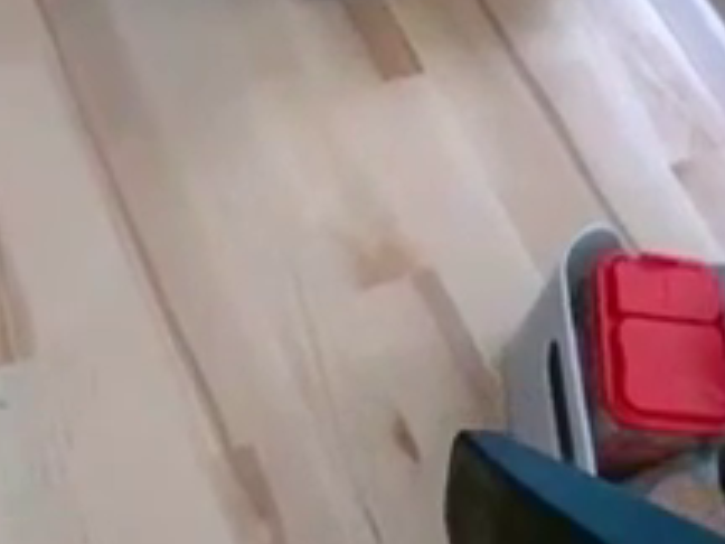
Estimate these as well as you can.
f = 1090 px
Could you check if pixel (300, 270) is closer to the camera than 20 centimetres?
no
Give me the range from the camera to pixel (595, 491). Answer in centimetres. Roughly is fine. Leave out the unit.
9
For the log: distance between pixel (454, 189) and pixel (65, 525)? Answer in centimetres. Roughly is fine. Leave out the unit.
24
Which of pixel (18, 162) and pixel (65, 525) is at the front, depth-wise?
pixel (65, 525)
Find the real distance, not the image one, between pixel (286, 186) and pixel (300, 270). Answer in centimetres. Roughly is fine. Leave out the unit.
4
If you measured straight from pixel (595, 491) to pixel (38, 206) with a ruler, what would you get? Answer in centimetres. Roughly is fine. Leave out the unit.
41
